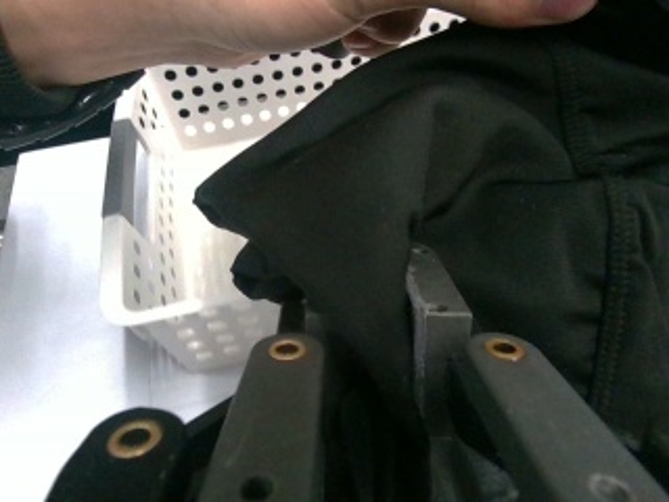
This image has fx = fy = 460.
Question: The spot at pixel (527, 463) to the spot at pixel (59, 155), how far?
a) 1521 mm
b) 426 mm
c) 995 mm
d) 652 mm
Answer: b)

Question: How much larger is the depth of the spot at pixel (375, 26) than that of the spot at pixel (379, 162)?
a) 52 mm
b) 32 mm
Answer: a)

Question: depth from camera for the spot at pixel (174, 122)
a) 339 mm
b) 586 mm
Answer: a)

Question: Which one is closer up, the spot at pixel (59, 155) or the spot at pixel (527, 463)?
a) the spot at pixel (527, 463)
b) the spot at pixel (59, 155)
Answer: a)

